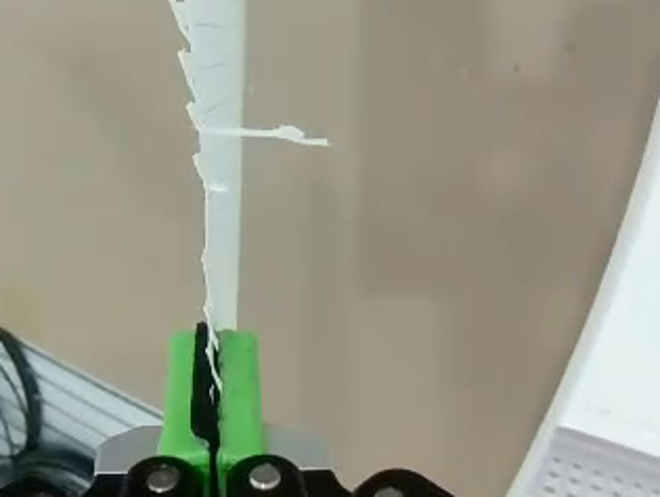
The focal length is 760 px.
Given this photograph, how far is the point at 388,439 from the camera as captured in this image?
0.434m

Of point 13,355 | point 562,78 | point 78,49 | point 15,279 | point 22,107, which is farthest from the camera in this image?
point 13,355

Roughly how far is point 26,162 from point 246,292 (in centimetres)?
16.9

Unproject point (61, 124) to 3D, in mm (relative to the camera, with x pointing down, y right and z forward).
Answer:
(-74, -163, 440)

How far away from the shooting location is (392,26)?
13.77 inches

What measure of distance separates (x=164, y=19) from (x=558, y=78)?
8.16 inches

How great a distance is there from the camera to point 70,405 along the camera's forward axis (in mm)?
739

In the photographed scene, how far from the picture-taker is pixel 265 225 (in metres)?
0.413

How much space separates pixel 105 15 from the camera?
15.81 inches

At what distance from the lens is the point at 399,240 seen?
0.388 m

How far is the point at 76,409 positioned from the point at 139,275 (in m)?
0.346

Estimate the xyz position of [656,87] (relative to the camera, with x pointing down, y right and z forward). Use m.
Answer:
(-0.068, 0.148, 0.316)

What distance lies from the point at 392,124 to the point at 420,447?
18.5 centimetres

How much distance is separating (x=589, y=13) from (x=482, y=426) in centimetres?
22.3

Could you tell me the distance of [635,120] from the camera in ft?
1.069

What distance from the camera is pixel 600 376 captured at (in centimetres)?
37.2

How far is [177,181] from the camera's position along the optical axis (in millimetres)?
422

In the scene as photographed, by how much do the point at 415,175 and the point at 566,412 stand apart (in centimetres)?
14.8

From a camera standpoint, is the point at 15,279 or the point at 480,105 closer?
the point at 480,105

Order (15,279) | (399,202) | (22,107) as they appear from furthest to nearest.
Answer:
(15,279)
(22,107)
(399,202)

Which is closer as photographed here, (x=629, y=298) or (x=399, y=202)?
(x=629, y=298)

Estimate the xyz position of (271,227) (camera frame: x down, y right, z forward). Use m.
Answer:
(-0.011, -0.032, 0.412)

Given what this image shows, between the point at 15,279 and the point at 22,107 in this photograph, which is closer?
the point at 22,107
